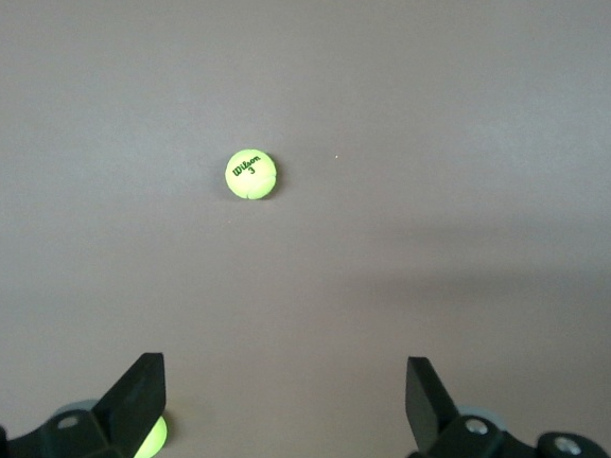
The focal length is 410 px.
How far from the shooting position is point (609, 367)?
0.615 m

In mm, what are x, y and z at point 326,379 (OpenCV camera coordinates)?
(32, 230, 630)

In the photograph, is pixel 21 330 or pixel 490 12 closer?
pixel 490 12

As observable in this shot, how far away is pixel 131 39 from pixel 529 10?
1.859ft

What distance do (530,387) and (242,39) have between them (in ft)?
2.206

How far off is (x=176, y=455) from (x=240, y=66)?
60.5cm

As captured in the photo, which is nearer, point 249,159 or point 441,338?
point 249,159

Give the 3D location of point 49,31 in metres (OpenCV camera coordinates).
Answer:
(-0.368, -0.284, 0.587)

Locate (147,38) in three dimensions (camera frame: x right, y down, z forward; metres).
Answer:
(-0.225, -0.272, 0.584)

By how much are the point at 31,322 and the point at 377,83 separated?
633mm

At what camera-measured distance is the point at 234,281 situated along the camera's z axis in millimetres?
619

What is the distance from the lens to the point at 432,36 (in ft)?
1.874

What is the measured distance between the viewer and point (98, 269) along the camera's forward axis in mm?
623

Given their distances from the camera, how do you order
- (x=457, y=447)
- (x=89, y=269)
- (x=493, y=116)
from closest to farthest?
(x=457, y=447) → (x=493, y=116) → (x=89, y=269)

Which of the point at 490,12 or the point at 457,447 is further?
the point at 490,12

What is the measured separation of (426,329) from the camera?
2.025 ft

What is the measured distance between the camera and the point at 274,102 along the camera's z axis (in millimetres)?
588

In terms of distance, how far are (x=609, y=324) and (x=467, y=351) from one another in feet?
0.712

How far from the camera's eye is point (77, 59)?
1.937ft

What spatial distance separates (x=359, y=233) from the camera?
1.987 feet

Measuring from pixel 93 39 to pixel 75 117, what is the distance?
114 millimetres

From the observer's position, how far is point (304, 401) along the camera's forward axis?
0.635 meters

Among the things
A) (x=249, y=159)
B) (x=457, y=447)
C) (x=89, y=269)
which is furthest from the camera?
(x=89, y=269)
